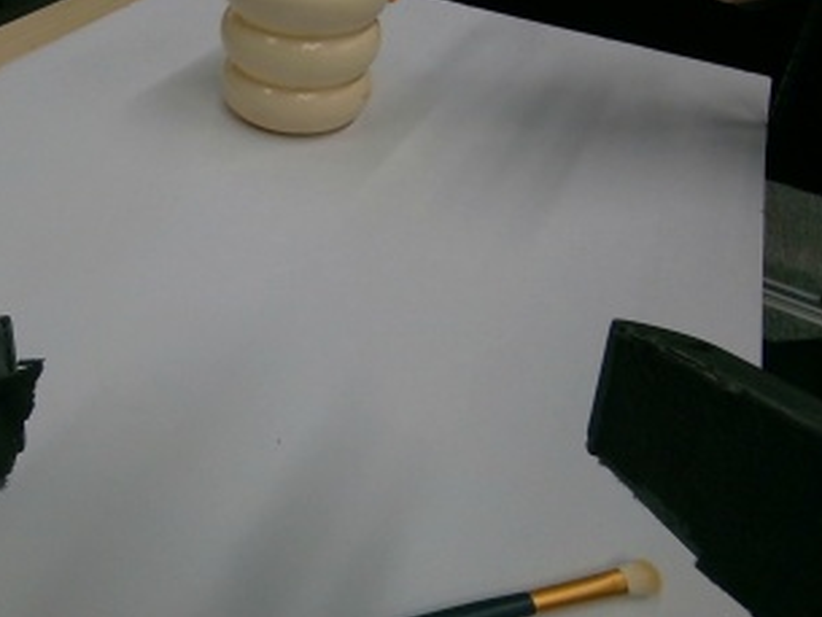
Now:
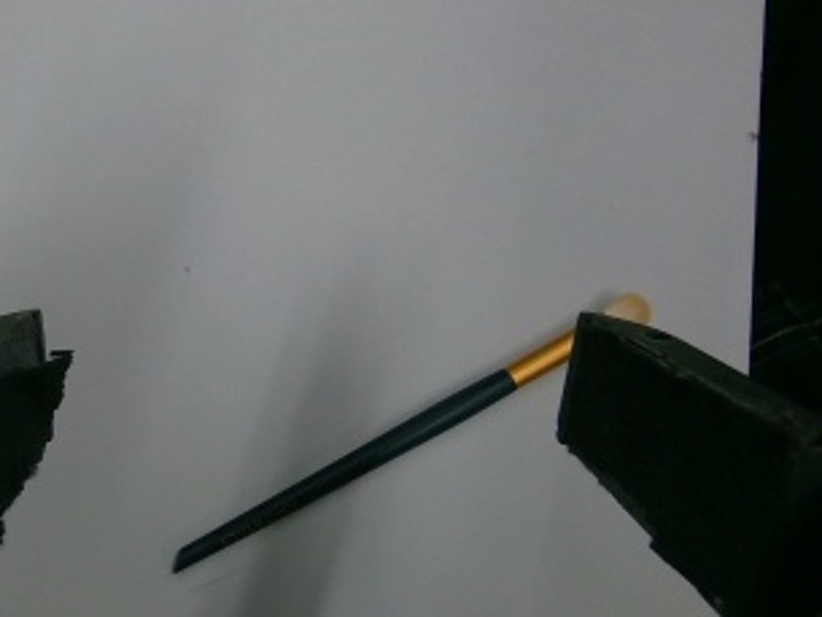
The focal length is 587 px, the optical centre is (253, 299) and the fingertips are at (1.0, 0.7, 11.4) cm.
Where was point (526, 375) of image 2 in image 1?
[549, 602]
